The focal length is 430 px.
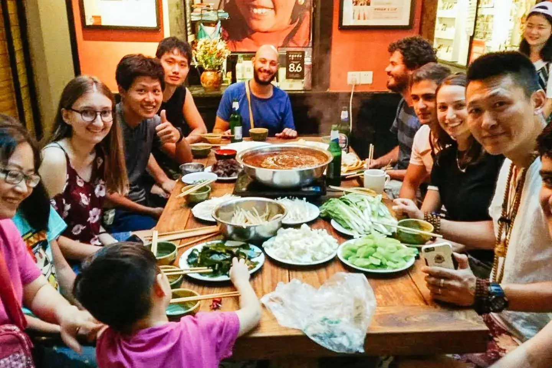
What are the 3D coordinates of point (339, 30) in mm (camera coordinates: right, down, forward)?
(705, -1717, 4852)

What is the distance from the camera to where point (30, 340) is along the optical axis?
4.86 feet

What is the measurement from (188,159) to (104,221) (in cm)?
80

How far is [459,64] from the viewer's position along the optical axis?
4.32 meters

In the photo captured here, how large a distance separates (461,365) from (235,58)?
4.18 meters

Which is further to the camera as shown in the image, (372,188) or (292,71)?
(292,71)

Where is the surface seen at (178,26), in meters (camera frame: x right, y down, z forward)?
(-1.05, -1.70, 4.68)

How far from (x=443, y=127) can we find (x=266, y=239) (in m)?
1.21

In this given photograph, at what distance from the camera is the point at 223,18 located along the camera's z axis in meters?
4.77

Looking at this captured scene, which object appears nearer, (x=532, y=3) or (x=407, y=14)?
(x=532, y=3)

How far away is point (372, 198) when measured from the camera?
2135 millimetres

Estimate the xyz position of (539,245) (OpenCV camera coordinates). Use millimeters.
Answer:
(957, 224, 1578)

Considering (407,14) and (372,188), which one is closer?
(372,188)

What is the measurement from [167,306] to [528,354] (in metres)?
1.07

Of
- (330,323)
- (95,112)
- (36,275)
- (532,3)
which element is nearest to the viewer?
(330,323)

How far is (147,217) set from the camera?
115 inches

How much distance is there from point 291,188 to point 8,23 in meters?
3.56

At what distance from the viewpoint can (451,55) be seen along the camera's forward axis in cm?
448

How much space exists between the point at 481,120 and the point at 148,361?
144cm

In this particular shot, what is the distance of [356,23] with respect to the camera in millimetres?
4816

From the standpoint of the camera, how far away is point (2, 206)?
137 centimetres

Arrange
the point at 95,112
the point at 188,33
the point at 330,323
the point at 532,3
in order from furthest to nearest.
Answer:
the point at 188,33, the point at 532,3, the point at 95,112, the point at 330,323

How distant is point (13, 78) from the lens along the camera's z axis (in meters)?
4.22
